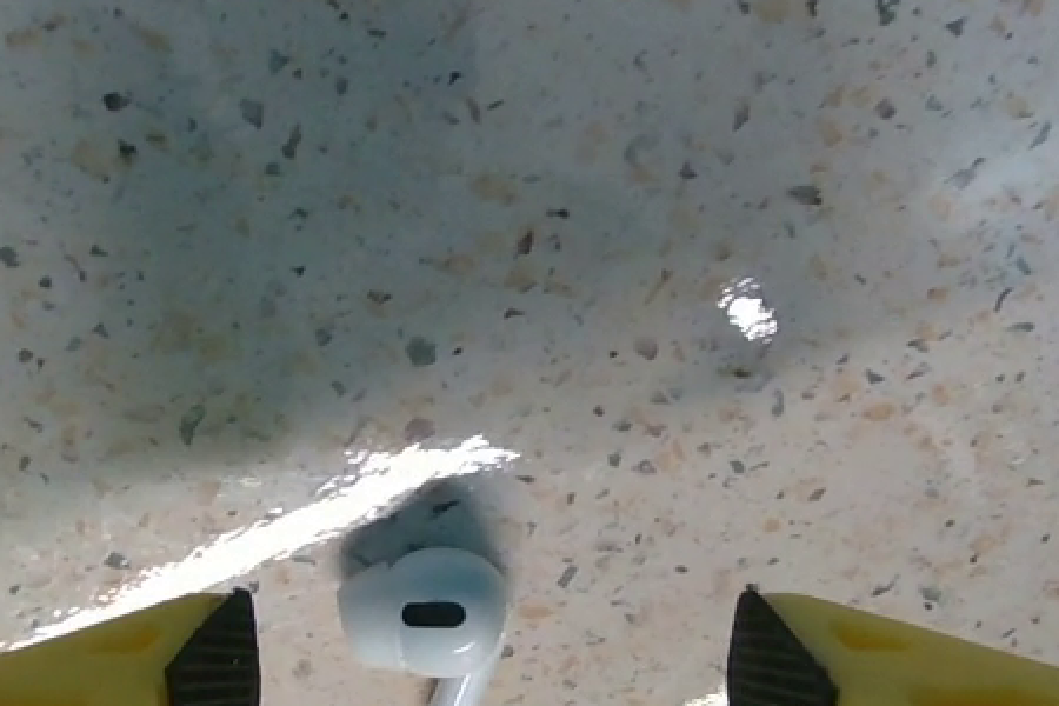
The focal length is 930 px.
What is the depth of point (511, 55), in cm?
10.1
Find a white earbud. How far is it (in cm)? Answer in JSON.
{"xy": [424, 617], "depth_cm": 11.3}
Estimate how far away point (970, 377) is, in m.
0.123
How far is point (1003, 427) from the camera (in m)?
0.126
